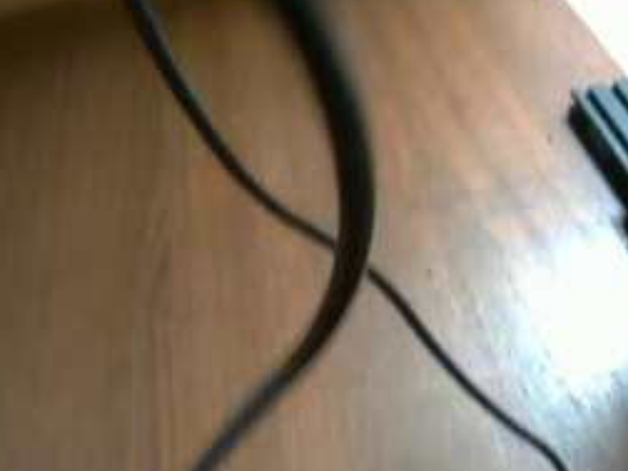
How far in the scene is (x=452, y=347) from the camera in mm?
497

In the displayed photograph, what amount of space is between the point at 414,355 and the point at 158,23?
1.558 feet

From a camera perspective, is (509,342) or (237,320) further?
(237,320)

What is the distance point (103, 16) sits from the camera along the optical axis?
834 millimetres

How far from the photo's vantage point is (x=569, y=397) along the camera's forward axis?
46.4 centimetres

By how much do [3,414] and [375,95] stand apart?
0.375 meters

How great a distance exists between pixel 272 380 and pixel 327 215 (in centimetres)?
14.2

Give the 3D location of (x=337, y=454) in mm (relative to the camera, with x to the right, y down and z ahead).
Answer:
(13, 121, 459)

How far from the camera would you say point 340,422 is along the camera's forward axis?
18.59 inches

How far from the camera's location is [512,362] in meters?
0.485

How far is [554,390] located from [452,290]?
0.300 feet

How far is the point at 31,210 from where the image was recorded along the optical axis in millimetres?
634

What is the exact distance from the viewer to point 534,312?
50.7cm

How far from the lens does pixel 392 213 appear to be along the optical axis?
22.81 inches

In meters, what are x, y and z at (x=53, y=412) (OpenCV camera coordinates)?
(-0.161, 0.109, 0.502)

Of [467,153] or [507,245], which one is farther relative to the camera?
[467,153]

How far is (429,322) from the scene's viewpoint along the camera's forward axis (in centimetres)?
51.2

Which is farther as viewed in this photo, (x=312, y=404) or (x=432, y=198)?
(x=432, y=198)

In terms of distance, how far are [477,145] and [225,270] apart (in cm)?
21.4

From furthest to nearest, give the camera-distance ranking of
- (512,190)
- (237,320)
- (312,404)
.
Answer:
(512,190) → (237,320) → (312,404)

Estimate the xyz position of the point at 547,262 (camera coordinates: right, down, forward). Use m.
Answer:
(0.151, 0.017, 0.531)

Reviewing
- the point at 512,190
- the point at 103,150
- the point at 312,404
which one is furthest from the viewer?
the point at 103,150

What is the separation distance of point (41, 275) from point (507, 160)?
1.153 feet
